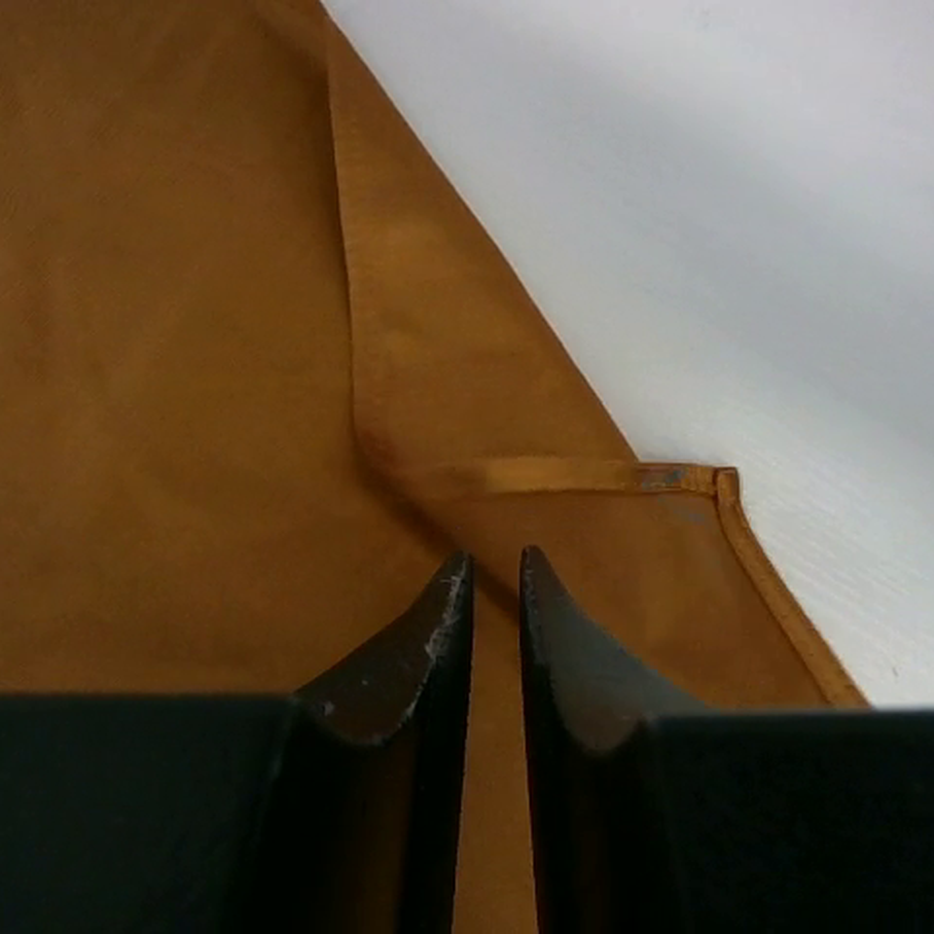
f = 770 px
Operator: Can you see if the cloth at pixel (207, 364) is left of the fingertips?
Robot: Yes.
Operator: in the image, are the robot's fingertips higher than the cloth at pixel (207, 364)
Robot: No.
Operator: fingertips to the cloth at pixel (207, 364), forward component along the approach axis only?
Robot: 70 mm.
